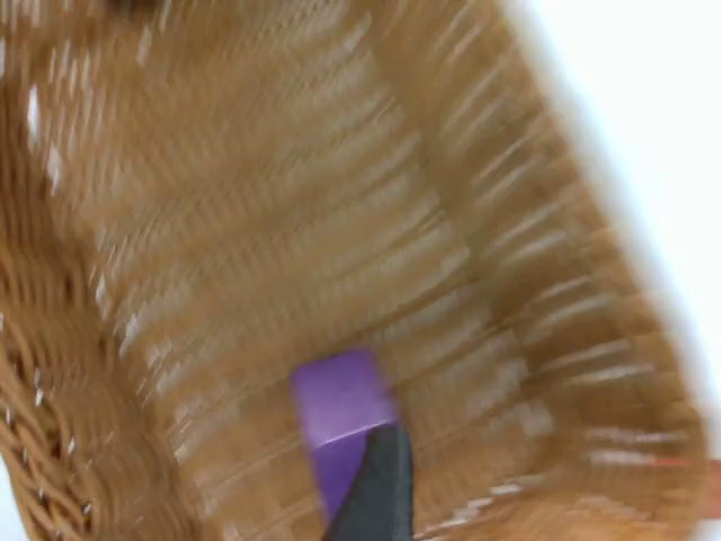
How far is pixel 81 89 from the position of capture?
0.322 meters

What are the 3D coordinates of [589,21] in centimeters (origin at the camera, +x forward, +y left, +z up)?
(42.5, -14.1, 16.4)

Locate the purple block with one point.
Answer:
(336, 409)

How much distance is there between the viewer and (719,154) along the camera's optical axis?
1.373 ft

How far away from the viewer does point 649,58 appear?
428 mm

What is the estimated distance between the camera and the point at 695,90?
43.0 cm

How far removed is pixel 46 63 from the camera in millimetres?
312

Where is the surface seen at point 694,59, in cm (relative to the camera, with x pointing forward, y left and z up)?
(43.6, -21.1, 14.6)

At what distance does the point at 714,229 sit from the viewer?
40.5 cm

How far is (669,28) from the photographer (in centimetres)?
43.8

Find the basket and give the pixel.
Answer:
[227, 225]

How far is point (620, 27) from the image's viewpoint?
43.0 centimetres

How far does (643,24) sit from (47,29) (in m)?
0.345

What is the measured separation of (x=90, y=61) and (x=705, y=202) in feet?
1.123
